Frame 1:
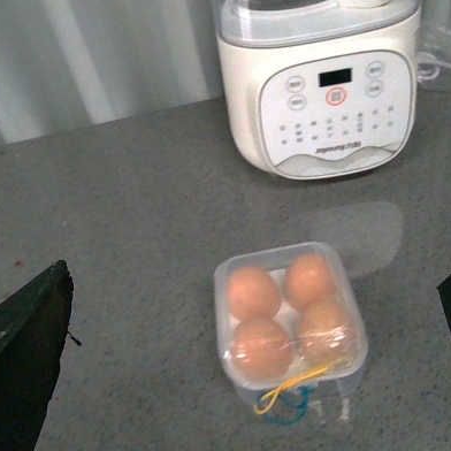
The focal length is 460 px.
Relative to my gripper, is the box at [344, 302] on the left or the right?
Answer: Right.
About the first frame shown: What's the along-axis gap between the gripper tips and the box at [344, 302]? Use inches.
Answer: Around 5.9 inches.
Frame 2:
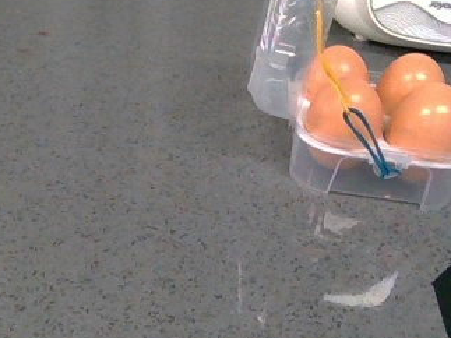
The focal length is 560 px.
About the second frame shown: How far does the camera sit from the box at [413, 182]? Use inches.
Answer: Around 12.1 inches.
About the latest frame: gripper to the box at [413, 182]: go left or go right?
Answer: Right.
